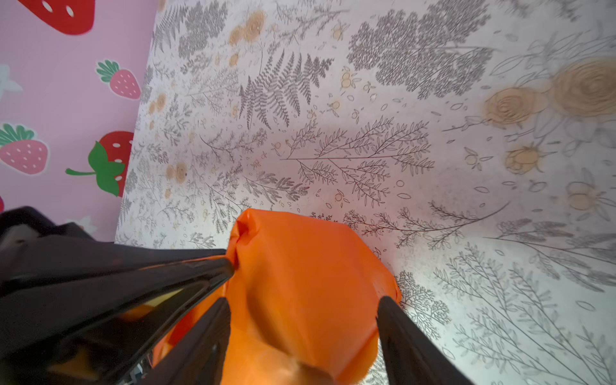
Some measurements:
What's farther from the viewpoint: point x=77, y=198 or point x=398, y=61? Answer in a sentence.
It's point x=77, y=198.

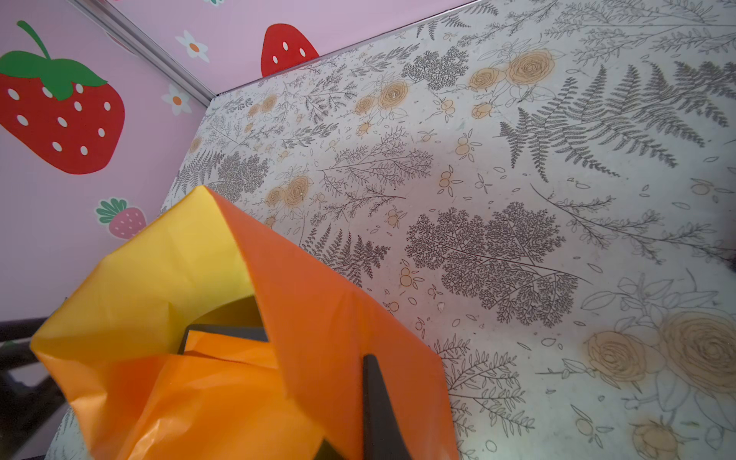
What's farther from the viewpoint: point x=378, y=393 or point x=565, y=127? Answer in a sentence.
It's point x=565, y=127.

